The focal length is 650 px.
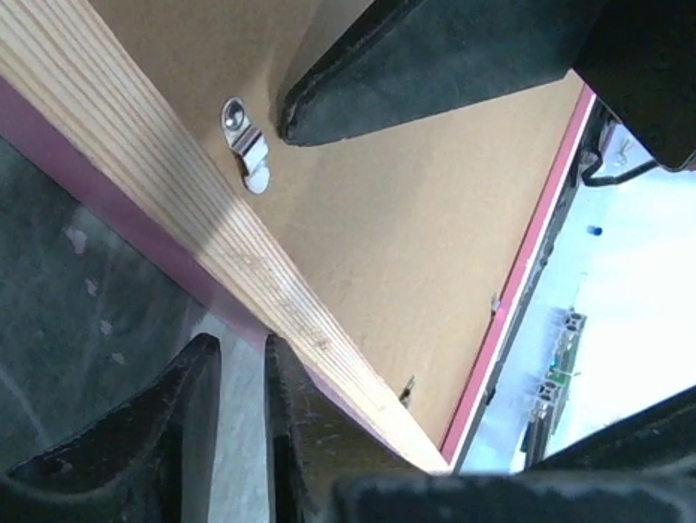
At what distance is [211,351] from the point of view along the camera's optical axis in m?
0.128

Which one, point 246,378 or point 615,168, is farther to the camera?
point 615,168

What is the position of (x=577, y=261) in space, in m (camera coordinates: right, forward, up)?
(0.291, 0.873, 0.000)

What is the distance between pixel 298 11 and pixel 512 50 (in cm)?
4.8

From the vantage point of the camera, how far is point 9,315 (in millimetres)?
101

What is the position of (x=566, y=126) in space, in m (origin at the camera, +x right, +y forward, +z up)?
(0.144, 0.452, 0.090)

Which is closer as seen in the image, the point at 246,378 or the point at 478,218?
the point at 246,378

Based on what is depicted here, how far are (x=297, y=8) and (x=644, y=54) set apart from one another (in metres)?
0.078

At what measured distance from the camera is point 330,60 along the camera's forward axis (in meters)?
0.128

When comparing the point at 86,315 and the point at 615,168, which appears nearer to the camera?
the point at 86,315

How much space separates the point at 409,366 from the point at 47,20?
0.757 ft

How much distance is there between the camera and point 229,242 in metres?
0.119

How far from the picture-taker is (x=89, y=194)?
3.96 inches

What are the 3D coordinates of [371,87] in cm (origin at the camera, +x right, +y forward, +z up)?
(0.5, 13.6, 3.6)

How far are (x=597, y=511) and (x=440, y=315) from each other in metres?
0.270

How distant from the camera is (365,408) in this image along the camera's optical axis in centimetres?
21.3

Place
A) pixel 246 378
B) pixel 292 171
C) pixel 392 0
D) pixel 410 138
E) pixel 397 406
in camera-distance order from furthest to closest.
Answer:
pixel 397 406
pixel 410 138
pixel 246 378
pixel 292 171
pixel 392 0

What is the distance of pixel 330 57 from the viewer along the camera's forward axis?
12.9cm

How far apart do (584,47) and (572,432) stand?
111.4 cm

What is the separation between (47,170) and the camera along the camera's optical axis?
0.098 meters

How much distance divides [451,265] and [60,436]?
20.5 cm

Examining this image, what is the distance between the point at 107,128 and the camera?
8.4 cm

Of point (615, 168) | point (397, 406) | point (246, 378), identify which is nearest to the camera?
point (246, 378)
